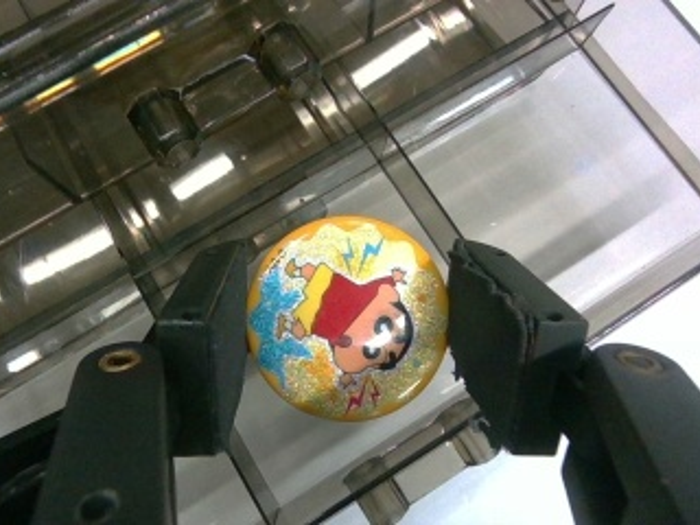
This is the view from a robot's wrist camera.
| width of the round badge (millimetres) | 39 |
